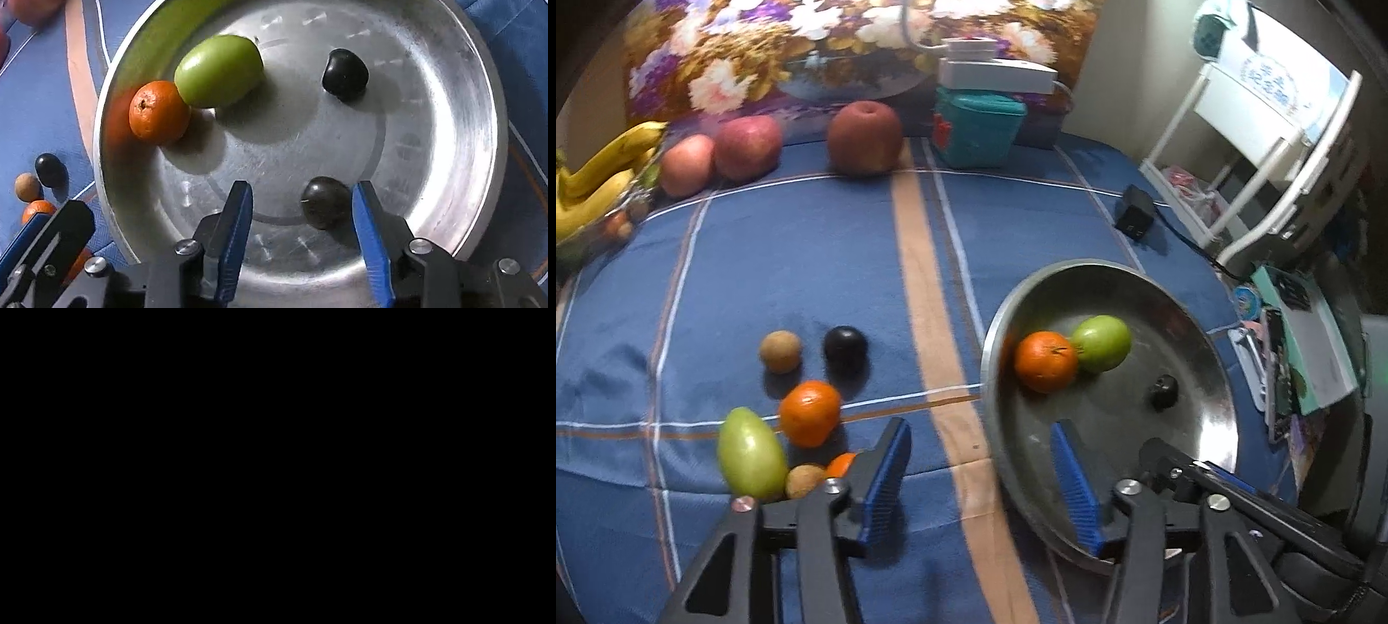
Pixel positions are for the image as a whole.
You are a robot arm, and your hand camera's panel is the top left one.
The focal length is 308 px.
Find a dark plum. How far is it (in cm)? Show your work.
Pixel: (345, 75)
Opposite edges: (338, 100), (353, 53)
Size in the image = √((353 - 338)² + (100 - 53)²) = 49 px
Actual size ≈ 2.7 cm
Depth = focal length × actual size / size in the image = 308 × 2.7 / 49 = 17.0 cm
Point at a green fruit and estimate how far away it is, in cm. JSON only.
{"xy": [219, 71], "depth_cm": 15.7}
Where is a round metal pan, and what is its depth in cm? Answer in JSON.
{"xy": [492, 77], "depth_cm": 13.3}
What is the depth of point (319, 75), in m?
0.185
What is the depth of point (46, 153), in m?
0.180
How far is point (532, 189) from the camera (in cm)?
14.1
